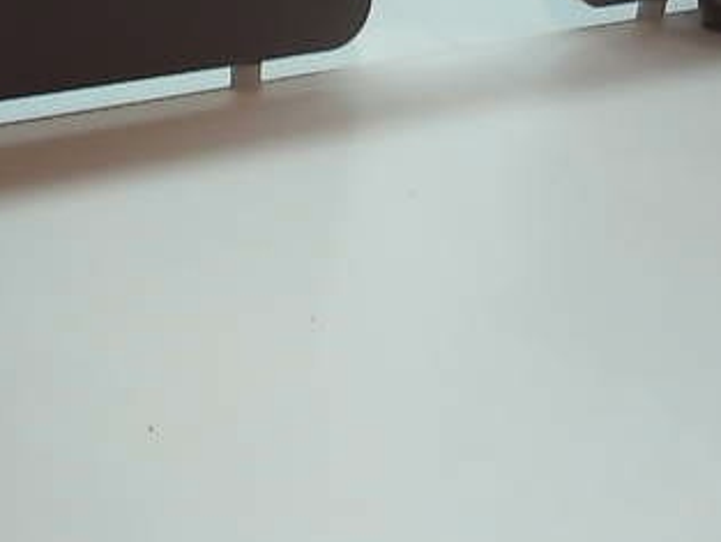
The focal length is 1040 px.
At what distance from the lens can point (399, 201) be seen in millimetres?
662

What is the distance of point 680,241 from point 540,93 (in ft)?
0.762

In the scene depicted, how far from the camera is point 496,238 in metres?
0.627

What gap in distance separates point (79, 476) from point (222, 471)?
0.060m

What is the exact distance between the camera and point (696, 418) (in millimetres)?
494

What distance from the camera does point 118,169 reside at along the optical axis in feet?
2.223

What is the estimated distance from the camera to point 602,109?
2.660 ft

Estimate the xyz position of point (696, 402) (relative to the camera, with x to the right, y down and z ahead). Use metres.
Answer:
(0.156, 0.062, 0.504)

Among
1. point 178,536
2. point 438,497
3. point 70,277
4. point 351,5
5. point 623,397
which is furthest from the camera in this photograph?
point 351,5

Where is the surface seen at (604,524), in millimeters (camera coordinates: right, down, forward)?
(97, 102, 427)

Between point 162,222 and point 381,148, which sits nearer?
point 162,222

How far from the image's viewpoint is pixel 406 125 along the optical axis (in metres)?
0.764

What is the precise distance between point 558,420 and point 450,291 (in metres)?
0.115

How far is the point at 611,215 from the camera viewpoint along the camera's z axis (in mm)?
663

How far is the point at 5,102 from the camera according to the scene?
756 mm

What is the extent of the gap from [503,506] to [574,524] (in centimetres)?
2.8

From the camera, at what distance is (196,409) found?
0.470 metres

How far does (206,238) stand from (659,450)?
0.906ft

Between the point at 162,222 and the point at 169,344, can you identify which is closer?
the point at 169,344

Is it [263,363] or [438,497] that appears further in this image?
[263,363]

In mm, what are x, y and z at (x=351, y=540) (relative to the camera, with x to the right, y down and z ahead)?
(-3, 106, 407)

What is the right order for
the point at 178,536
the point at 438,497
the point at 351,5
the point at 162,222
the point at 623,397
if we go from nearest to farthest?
1. the point at 178,536
2. the point at 438,497
3. the point at 623,397
4. the point at 162,222
5. the point at 351,5

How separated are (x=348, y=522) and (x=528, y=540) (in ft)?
0.232
